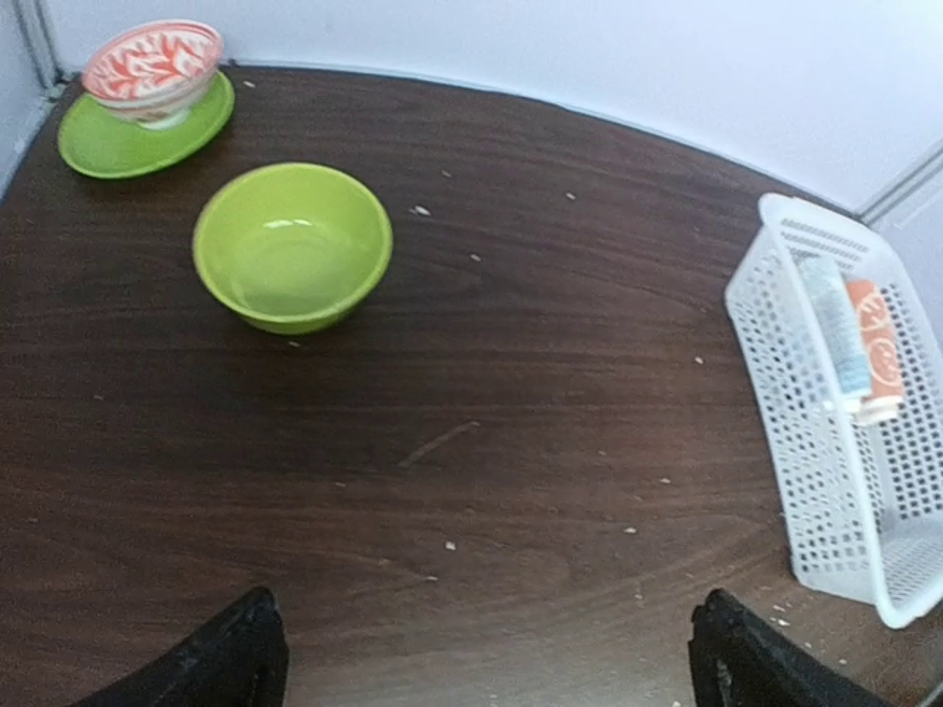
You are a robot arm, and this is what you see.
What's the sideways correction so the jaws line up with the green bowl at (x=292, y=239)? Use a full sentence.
Relative to the jaws, the side-to-side position of the green bowl at (x=292, y=239) is 129 millimetres left.
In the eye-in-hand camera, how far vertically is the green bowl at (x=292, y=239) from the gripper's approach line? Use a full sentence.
In the tool frame, the green bowl at (x=292, y=239)'s up/down displacement from the approach line is 40 millimetres up.
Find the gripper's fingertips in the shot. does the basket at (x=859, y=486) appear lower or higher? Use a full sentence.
In the shot, the basket at (x=859, y=486) appears higher than the gripper's fingertips.
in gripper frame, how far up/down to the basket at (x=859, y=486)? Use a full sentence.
In the gripper frame, the vertical correction needed to align with the basket at (x=859, y=486) is 91 millimetres down.
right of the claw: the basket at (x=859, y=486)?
yes
